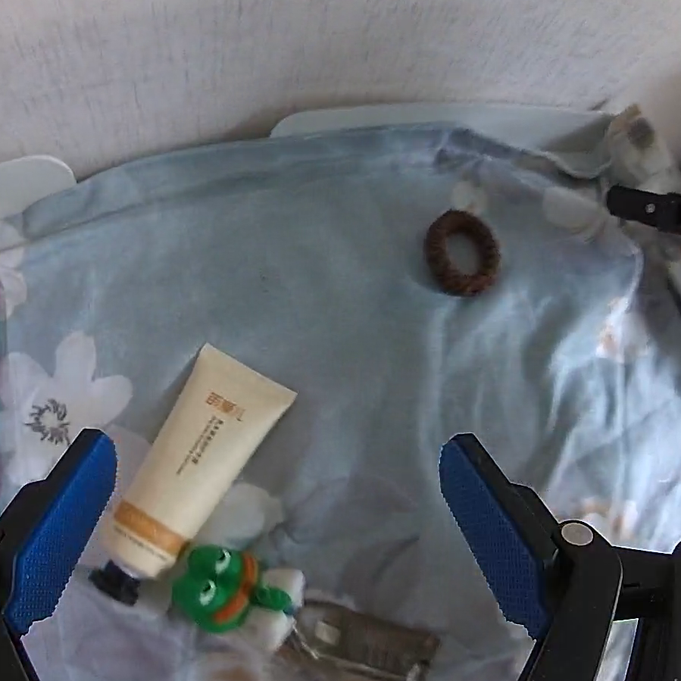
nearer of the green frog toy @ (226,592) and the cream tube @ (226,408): The green frog toy.
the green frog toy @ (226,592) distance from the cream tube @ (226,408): 80mm.
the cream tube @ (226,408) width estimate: 37mm.
